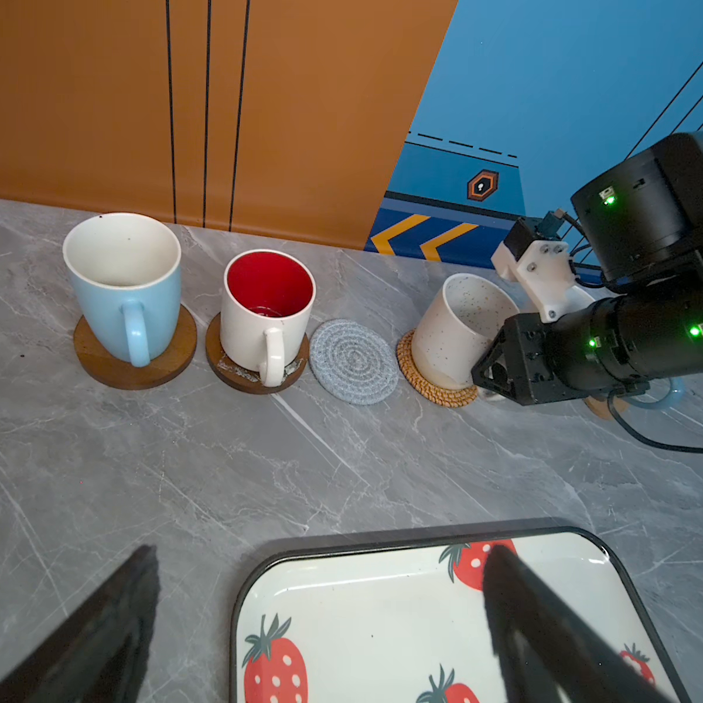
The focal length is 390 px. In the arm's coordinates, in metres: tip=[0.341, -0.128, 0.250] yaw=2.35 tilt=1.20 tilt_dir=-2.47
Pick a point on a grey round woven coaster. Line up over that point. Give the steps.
Grey round woven coaster: pixel (354, 364)
Going straight down, the gripper lands at: (229, 661)
Error right in the image ≈ 0.103 m
Error up in the image ≈ 0.248 m
Image right, in the arm's axes = (cos(yaw), sin(yaw)) = (cos(2.35), sin(2.35)) = (-0.703, 0.711)
Image up, in the arm's axes = (-sin(yaw), cos(yaw)) = (-0.711, -0.703)
Move = error right × image right + error up × image up = 0.103 × (-0.703, 0.711) + 0.248 × (-0.711, -0.703) = (-0.249, -0.101) m
New position = tip + move = (0.341, -0.128) + (-0.249, -0.101) = (0.092, -0.229) m
Length of the move = √((-0.249)² + (-0.101)²) = 0.269 m
Lined up before moving (within 0.02 m)? 0.269 ≥ 0.02, so no
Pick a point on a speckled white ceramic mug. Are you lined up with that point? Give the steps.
Speckled white ceramic mug: pixel (460, 326)
Going straight down, the gripper lands at: (229, 661)
Error right in the image ≈ 0.176 m
Error up in the image ≈ 0.235 m
Image right, in the arm's axes = (cos(yaw), sin(yaw)) = (cos(2.35), sin(2.35)) = (-0.703, 0.711)
Image up, in the arm's axes = (-sin(yaw), cos(yaw)) = (-0.711, -0.703)
Move = error right × image right + error up × image up = 0.176 × (-0.703, 0.711) + 0.235 × (-0.711, -0.703) = (-0.291, -0.040) m
New position = tip + move = (0.341, -0.128) + (-0.291, -0.040) = (0.050, -0.168) m
Length of the move = √((-0.291)² + (-0.040)²) = 0.294 m
Lined up (within 0.02 m)? 0.294 ≥ 0.02, so no
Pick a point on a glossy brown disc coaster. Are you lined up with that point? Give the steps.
Glossy brown disc coaster: pixel (108, 369)
Going straight down, the gripper lands at: (229, 661)
Error right in the image ≈ -0.135 m
Error up in the image ≈ 0.198 m
Image right, in the arm's axes = (cos(yaw), sin(yaw)) = (cos(2.35), sin(2.35)) = (-0.703, 0.711)
Image up, in the arm's axes = (-sin(yaw), cos(yaw)) = (-0.711, -0.703)
Move = error right × image right + error up × image up = -0.135 × (-0.703, 0.711) + 0.198 × (-0.711, -0.703) = (-0.046, -0.235) m
New position = tip + move = (0.341, -0.128) + (-0.046, -0.235) = (0.295, -0.363) m
Length of the move = √((-0.046)² + (-0.235)²) = 0.239 m
Lined up (within 0.02 m)? 0.239 ≥ 0.02, so no
